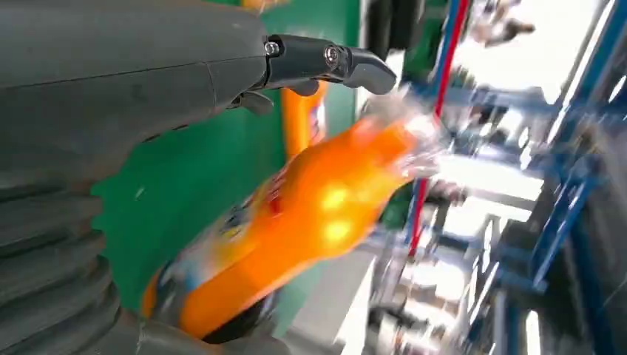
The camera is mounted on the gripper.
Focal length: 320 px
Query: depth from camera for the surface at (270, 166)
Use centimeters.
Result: The surface at (270, 166) sits about 54.2 cm away.
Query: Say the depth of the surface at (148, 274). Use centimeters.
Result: It's roughly 37.2 cm from the lens.
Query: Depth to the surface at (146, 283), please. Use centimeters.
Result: The surface at (146, 283) sits about 37.2 cm away.
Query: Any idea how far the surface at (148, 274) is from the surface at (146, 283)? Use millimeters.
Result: Roughly 11 mm.
